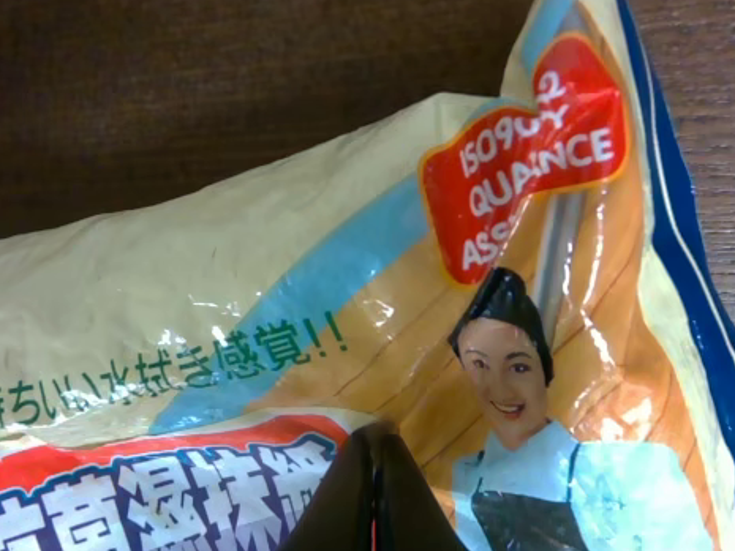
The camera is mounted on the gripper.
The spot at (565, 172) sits 7.5 centimetres from the camera.
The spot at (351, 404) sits 9.0 centimetres from the camera.
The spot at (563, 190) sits 7.5 centimetres from the camera.
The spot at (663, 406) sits 8.0 centimetres from the camera.
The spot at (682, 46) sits 8.1 centimetres from the camera.
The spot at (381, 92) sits 9.5 centimetres from the camera.
